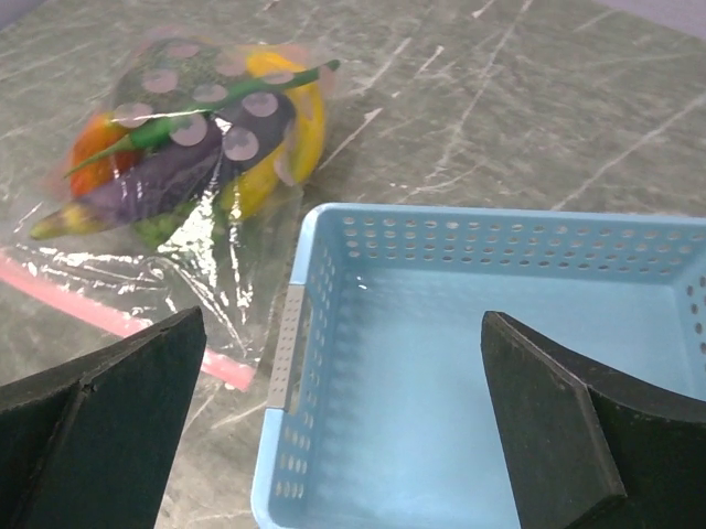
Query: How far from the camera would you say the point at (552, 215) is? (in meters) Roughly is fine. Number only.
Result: 0.32
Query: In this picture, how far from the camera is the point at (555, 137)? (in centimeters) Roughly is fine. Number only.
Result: 45
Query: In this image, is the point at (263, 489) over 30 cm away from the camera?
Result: no
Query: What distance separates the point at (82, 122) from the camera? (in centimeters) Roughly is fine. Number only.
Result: 53
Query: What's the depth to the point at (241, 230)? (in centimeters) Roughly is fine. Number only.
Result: 34
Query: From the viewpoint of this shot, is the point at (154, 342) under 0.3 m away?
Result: yes
